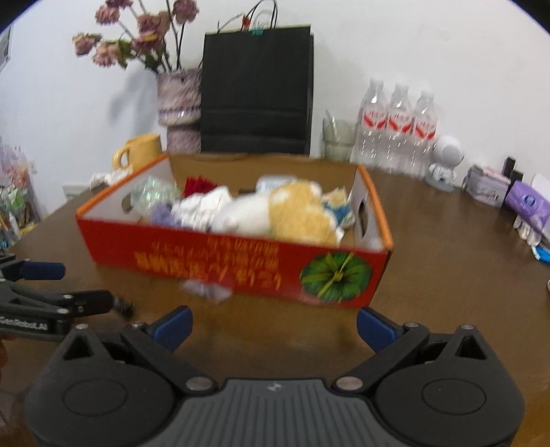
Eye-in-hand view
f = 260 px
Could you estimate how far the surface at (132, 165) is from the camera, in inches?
21.0 in
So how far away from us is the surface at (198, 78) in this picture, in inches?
20.3 in
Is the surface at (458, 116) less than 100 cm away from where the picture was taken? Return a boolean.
True
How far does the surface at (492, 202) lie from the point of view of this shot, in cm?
47.5 cm
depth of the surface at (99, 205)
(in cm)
26.3 cm
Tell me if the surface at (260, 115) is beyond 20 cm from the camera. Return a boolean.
True
